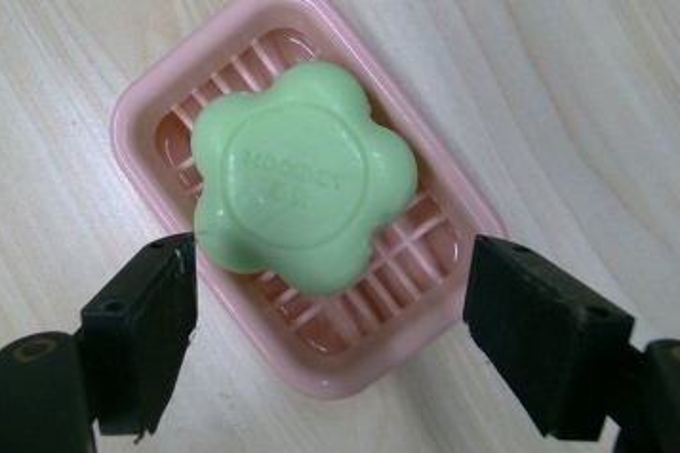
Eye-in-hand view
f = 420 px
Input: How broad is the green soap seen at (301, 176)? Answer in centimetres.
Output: About 5.8 centimetres across.
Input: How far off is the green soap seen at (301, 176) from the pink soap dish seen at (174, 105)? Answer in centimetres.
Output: That's roughly 5.8 centimetres.
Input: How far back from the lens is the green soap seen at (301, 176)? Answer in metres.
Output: It's 0.108 metres away.
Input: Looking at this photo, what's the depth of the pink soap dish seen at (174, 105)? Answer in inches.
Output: 5.4 inches from the camera.
